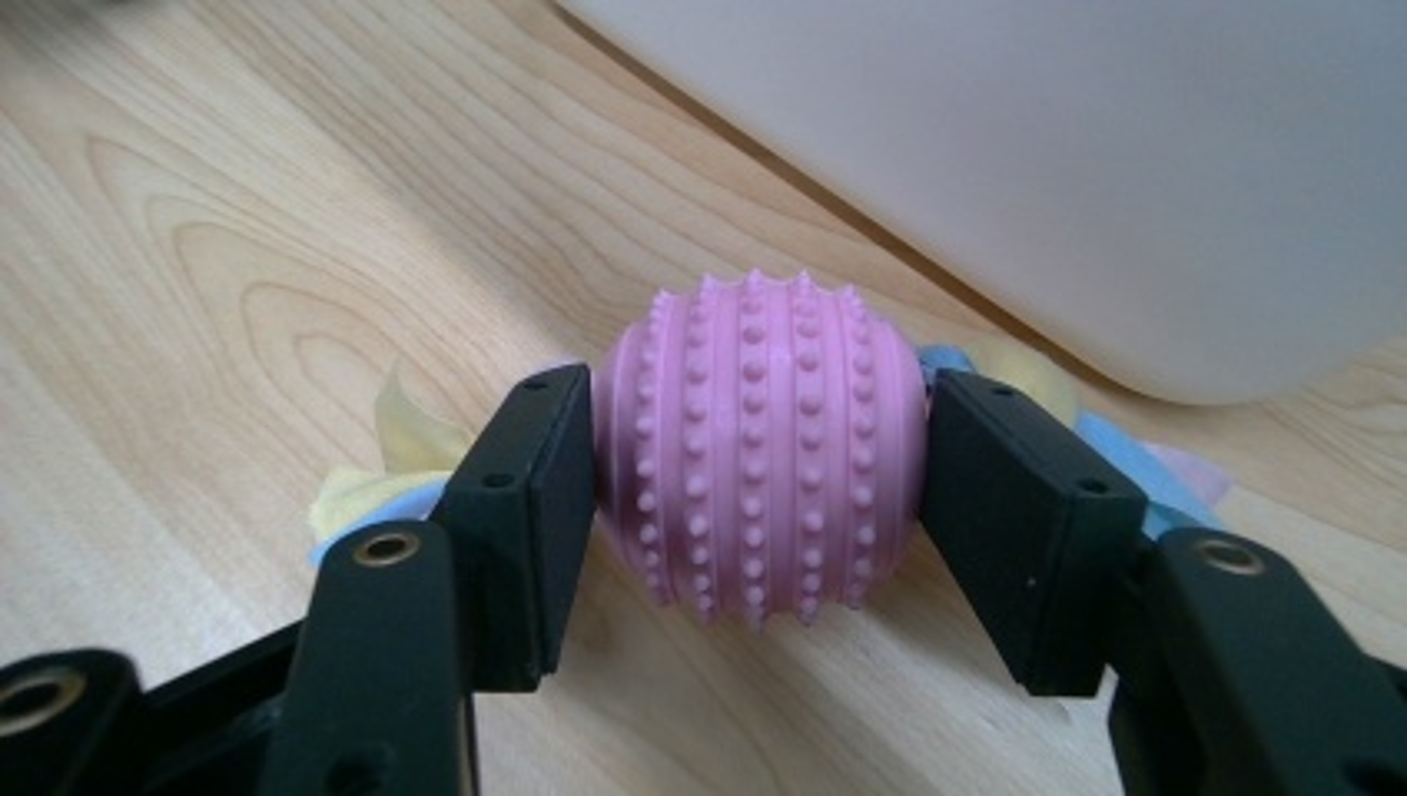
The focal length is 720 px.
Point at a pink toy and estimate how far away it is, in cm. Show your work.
Position in the image: (758, 386)
Opposite edges: (598, 449), (920, 449)
Apparent size = 920 − 598 = 322 px
Actual size ≈ 4.4 cm
Depth = focal length × actual size ÷ apparent size = 720 × 4.4 ÷ 322 = 9.8 cm
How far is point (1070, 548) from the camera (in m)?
0.072
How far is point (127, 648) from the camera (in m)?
0.139
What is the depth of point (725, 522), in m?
0.094
